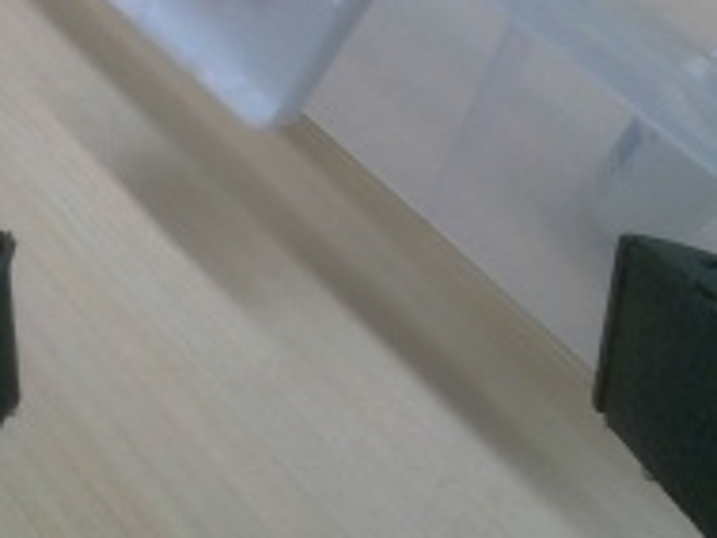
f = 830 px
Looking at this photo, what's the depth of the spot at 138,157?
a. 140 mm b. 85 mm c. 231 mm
c. 231 mm
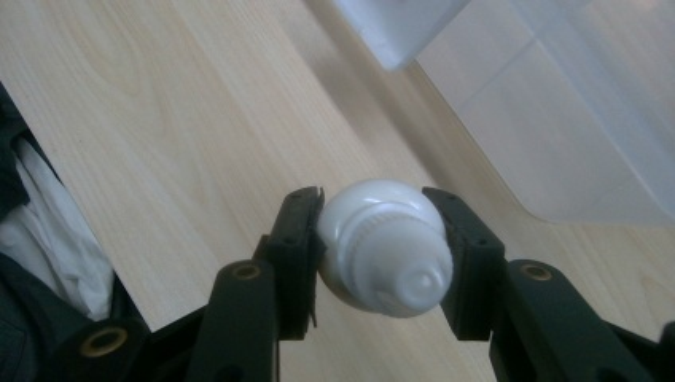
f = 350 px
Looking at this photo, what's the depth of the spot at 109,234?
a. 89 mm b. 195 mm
b. 195 mm
